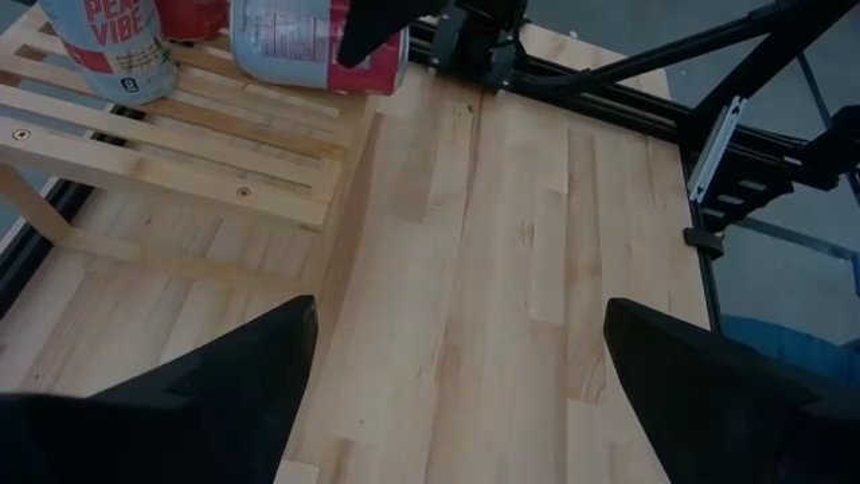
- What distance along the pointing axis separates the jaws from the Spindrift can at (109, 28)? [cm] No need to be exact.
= 18
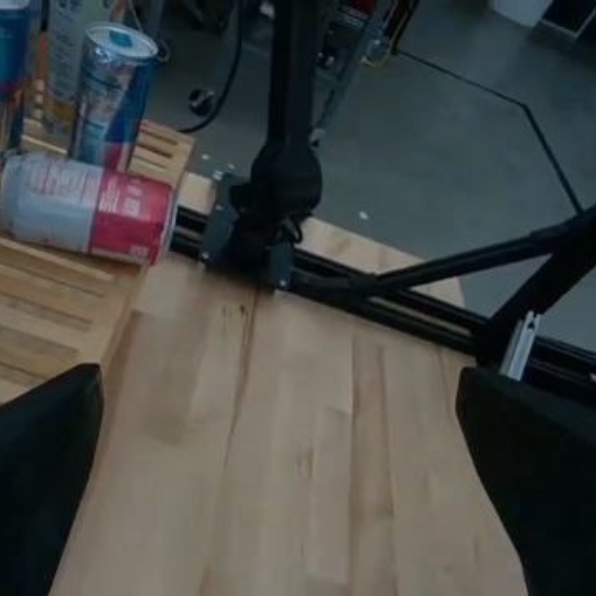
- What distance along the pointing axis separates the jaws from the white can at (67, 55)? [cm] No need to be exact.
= 38
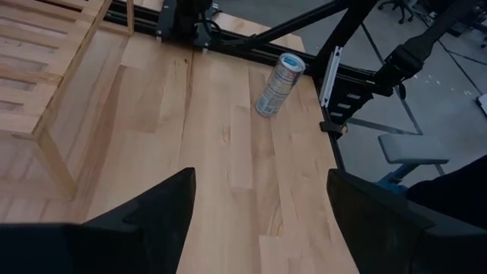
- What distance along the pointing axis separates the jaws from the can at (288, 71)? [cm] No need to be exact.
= 37
